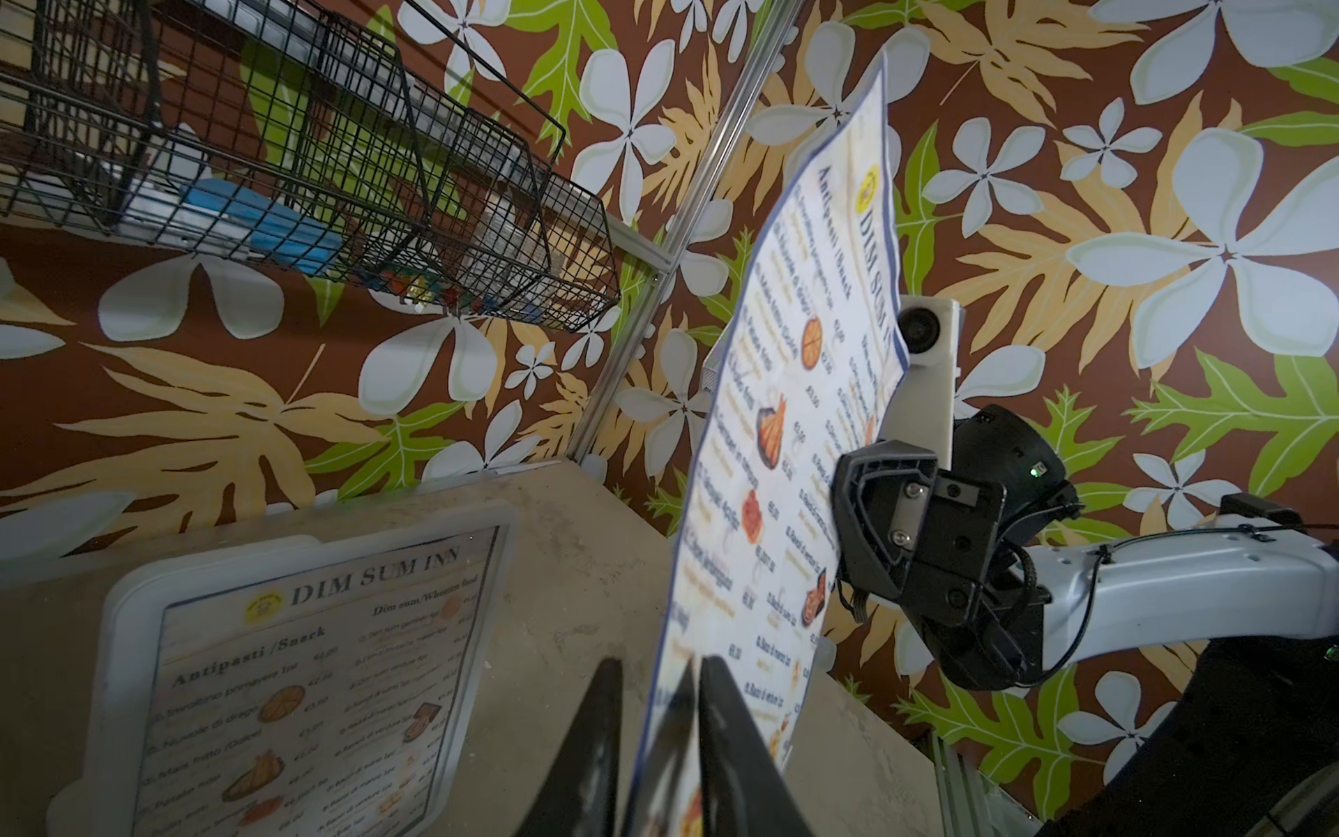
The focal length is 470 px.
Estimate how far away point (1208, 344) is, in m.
0.559
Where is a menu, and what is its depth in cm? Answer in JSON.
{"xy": [309, 675], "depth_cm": 20.5}
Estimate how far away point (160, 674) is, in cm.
15.8
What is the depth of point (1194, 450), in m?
0.569
